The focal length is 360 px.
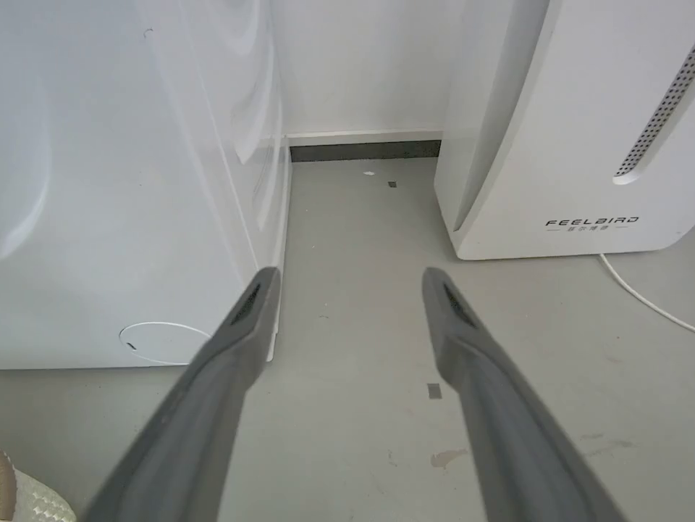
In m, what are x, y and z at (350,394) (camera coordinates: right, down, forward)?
(0.005, 0.179, 0.482)

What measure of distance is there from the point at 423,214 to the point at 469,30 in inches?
12.98

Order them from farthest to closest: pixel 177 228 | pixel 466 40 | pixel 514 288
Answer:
pixel 514 288 > pixel 466 40 > pixel 177 228

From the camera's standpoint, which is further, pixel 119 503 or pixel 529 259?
pixel 529 259

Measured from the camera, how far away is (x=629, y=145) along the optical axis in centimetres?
43.5

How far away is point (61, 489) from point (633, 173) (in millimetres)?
827

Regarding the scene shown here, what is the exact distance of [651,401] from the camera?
1.526ft

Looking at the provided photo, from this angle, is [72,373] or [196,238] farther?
[72,373]

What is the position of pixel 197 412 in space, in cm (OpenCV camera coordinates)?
(-2.7, 2.8, 6.5)

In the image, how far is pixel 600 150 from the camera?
441 millimetres

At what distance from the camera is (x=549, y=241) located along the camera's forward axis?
58.4cm

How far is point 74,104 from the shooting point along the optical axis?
205mm

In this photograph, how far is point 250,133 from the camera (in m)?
0.41

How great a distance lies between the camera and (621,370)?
0.50 m

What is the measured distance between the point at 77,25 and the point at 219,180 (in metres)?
0.13

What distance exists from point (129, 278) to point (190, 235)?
9.0 cm

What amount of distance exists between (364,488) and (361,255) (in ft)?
1.20

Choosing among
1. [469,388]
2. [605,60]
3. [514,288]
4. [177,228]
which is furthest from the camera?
[514,288]

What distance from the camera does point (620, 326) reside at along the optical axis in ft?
1.78

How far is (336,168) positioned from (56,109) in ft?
2.19

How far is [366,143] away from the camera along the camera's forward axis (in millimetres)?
837

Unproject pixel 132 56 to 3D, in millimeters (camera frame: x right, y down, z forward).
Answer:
(-117, -111, 189)
